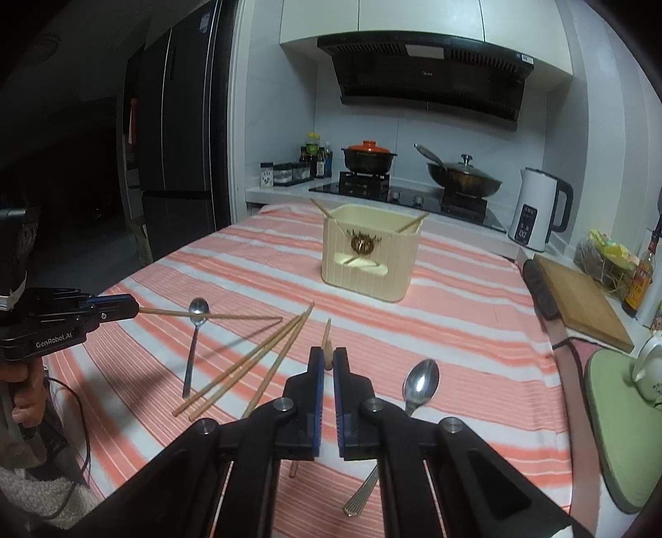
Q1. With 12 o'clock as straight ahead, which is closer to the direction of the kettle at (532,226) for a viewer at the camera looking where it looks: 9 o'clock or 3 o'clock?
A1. 3 o'clock

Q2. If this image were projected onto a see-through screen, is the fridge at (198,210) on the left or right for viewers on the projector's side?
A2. left

